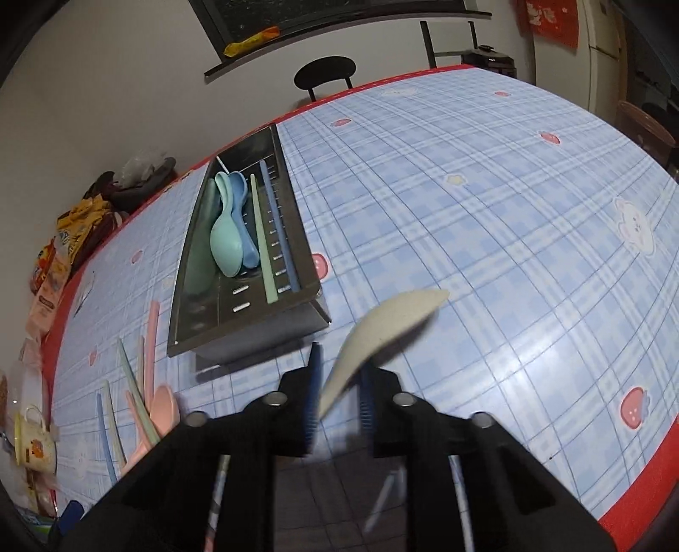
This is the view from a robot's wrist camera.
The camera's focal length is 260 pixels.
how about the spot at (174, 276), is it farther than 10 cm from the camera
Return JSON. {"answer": true}
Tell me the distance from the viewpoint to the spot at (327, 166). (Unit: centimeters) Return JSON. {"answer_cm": 25}
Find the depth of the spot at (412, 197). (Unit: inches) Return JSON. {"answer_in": 7}
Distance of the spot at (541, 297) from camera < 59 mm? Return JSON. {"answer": false}
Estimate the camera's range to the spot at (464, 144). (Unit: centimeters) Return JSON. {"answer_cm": 21}
